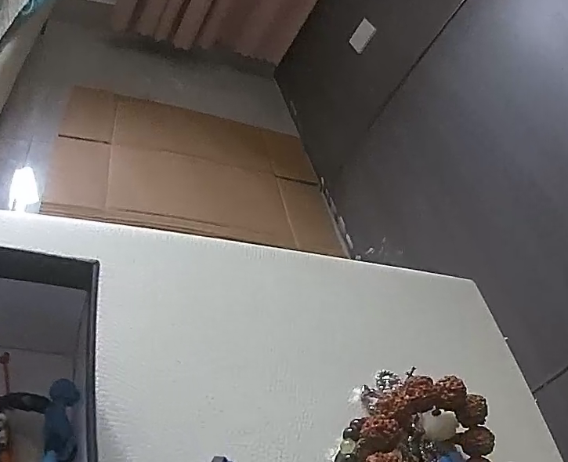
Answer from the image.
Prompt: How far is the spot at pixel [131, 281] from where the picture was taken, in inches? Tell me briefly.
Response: Maybe 9.1 inches.

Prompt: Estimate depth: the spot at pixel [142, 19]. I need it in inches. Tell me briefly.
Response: 54.1 inches from the camera.

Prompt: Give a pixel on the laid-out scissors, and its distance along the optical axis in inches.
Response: I can't find the laid-out scissors in this picture.

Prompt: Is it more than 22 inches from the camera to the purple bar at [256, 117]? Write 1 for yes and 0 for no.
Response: No purple bar in view, so I can't say.

